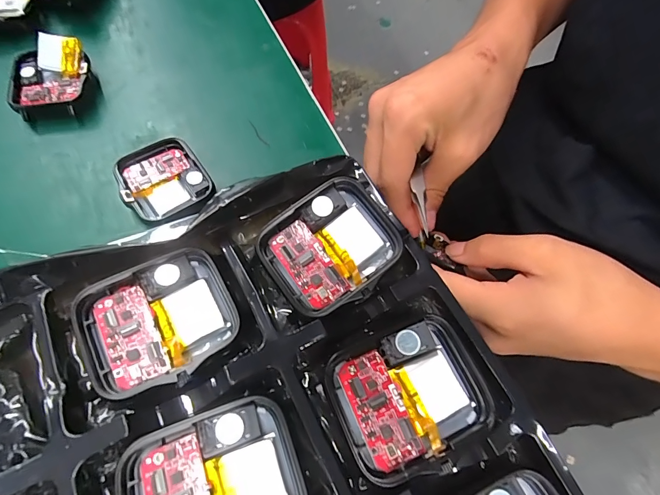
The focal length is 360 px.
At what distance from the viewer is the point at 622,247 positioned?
272 millimetres

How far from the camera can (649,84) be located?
0.764 ft

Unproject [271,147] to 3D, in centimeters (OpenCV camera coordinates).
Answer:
(-3.2, -5.5, 20.0)

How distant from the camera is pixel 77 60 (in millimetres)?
196

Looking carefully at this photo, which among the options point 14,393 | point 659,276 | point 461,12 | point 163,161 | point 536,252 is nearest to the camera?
point 14,393

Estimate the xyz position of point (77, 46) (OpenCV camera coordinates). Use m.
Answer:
(-0.138, -0.110, 0.196)

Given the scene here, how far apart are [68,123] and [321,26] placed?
0.867 metres

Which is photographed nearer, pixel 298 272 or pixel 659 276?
pixel 298 272

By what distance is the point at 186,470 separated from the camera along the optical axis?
0.093 metres

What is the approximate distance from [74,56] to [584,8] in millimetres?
331

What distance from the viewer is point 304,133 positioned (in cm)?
20.5

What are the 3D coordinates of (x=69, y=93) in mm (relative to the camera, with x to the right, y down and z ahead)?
(-138, -81, 191)

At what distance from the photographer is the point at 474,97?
0.216 meters

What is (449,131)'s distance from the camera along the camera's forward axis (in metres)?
0.219

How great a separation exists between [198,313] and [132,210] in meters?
0.082

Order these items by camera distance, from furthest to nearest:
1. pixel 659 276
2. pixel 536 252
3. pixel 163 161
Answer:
1. pixel 659 276
2. pixel 536 252
3. pixel 163 161

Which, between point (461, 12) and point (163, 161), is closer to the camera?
point (163, 161)

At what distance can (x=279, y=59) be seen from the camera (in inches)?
8.91

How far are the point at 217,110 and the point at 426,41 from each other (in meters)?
1.395

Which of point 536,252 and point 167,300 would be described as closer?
point 167,300

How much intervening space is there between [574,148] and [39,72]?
373mm

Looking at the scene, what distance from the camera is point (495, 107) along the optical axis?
0.224m

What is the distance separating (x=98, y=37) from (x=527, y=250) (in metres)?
0.293
